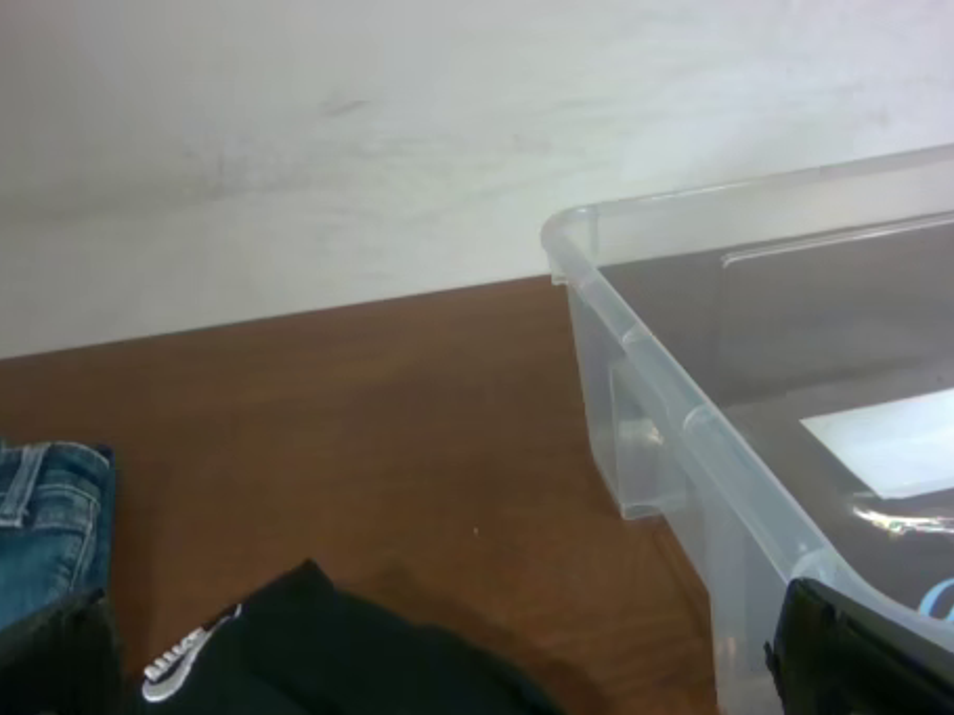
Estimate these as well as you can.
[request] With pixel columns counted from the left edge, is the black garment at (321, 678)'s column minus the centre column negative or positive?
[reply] negative
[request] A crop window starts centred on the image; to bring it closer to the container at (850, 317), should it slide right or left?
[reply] right
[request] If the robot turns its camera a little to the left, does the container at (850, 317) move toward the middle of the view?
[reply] no
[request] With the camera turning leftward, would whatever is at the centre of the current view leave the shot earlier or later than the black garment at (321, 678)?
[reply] earlier
